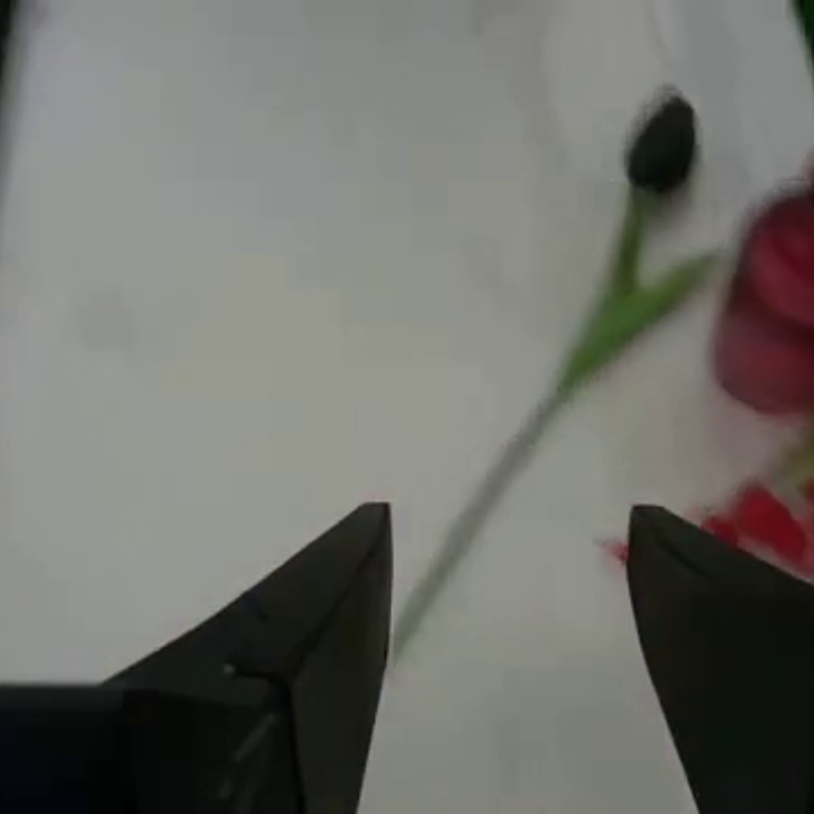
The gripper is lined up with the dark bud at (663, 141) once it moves 8.8 centimetres right and 5.9 centimetres up.
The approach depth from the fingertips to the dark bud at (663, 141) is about 26.8 centimetres.
